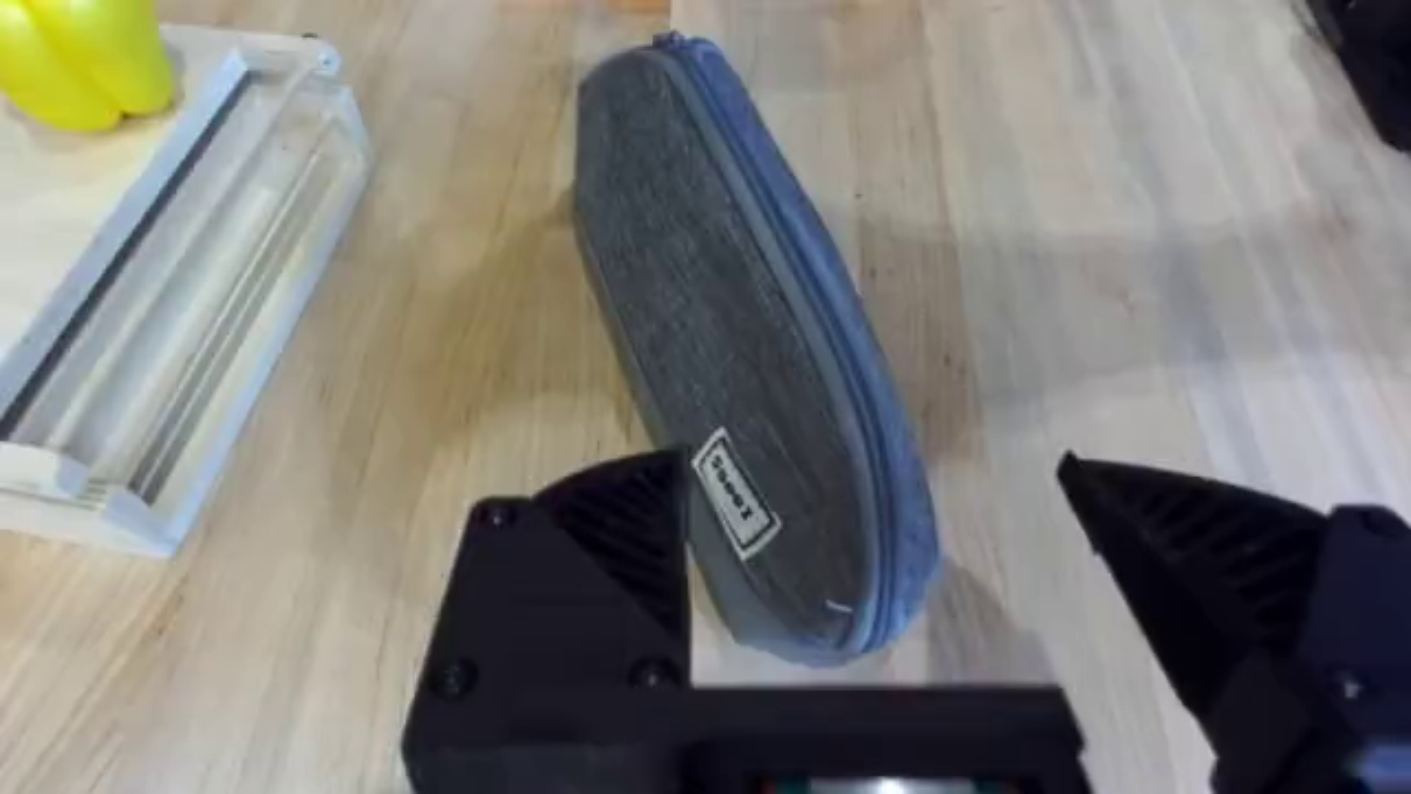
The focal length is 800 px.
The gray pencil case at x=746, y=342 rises 11.3 cm from the table.
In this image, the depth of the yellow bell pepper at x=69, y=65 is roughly 24.5 cm.
